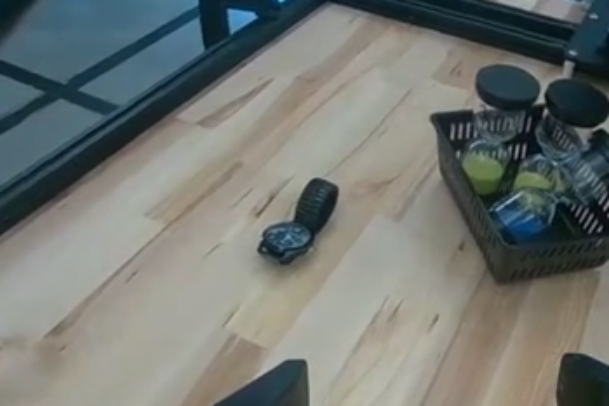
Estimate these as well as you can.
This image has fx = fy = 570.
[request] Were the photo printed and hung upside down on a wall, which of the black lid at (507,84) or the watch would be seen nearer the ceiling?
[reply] The watch.
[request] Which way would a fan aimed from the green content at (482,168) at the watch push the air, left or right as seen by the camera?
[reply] Left.
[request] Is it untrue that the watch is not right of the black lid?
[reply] No.
